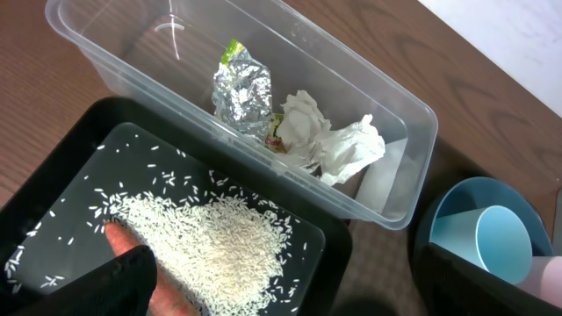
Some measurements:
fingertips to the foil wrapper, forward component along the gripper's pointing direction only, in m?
0.221
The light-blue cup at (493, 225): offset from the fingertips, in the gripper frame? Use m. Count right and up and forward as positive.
[0.228, -0.127, 0.173]
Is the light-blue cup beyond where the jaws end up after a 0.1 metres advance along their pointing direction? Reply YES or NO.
YES
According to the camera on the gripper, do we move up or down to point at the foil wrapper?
up
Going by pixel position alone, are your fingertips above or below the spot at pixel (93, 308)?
above
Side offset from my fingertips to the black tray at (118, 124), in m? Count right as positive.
-0.157
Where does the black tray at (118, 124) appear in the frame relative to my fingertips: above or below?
above
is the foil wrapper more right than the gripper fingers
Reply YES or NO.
NO
